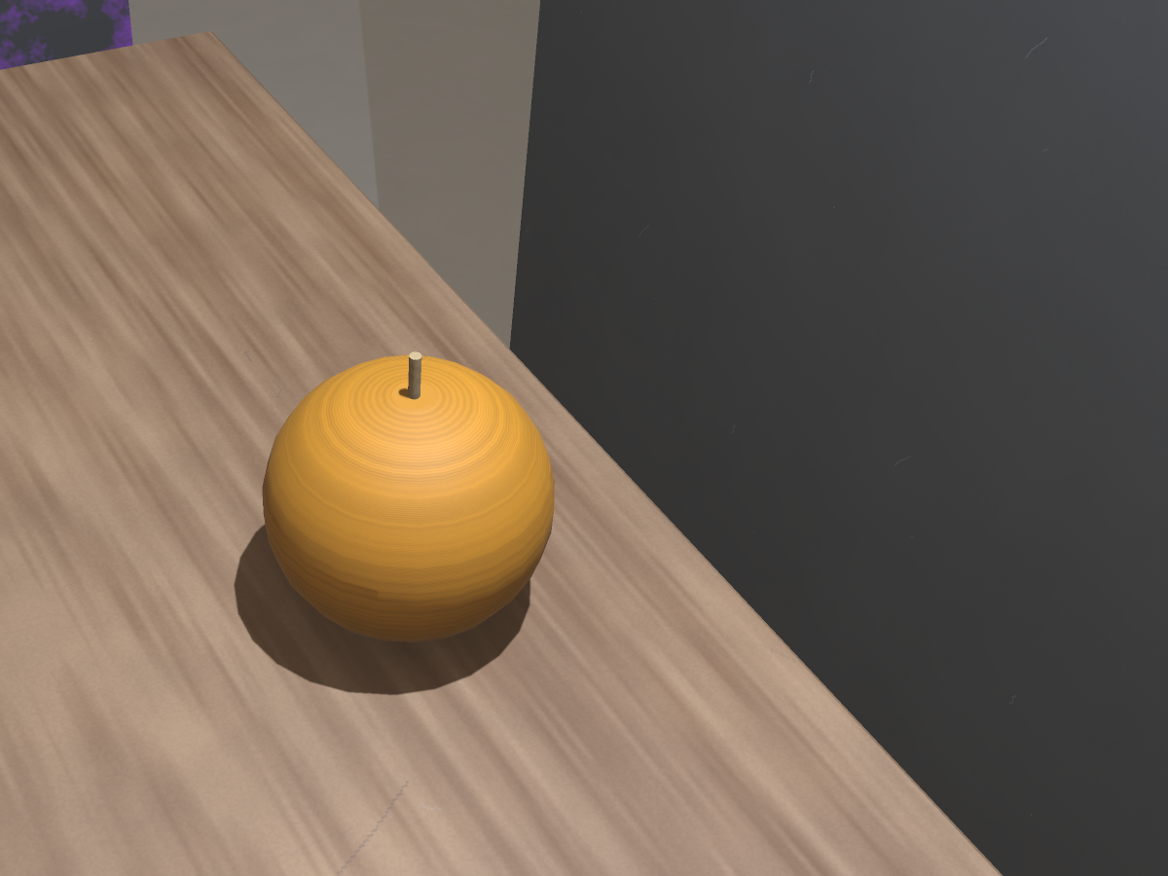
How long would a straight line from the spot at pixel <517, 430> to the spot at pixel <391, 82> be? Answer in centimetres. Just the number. 193
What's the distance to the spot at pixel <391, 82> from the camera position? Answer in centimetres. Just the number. 216
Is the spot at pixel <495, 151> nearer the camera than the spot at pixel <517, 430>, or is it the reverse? spot at pixel <517, 430>
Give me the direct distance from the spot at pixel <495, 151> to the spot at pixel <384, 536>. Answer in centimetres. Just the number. 180
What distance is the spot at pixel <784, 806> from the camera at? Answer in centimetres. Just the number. 31
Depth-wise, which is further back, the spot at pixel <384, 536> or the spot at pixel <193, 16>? spot at pixel <193, 16>
